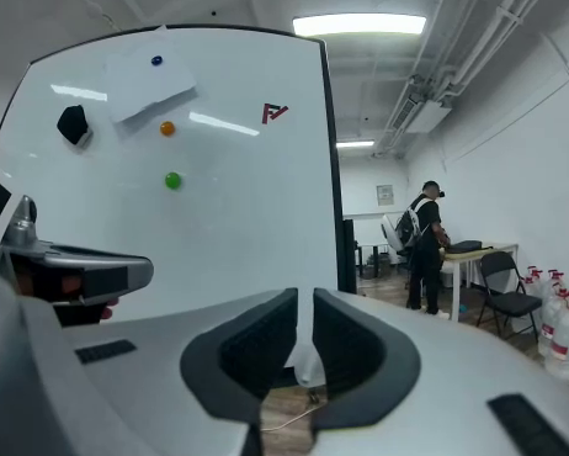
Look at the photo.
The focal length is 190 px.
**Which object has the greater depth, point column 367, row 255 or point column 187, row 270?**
point column 367, row 255

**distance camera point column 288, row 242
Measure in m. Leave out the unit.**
0.38

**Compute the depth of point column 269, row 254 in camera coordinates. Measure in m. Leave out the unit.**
0.37

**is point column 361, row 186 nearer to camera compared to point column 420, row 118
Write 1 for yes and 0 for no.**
0

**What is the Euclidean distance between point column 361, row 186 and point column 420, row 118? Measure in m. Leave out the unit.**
2.37

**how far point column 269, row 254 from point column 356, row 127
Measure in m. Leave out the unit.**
4.46

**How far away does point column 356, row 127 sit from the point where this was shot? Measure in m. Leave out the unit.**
3.73

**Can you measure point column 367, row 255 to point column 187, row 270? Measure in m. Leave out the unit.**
4.92

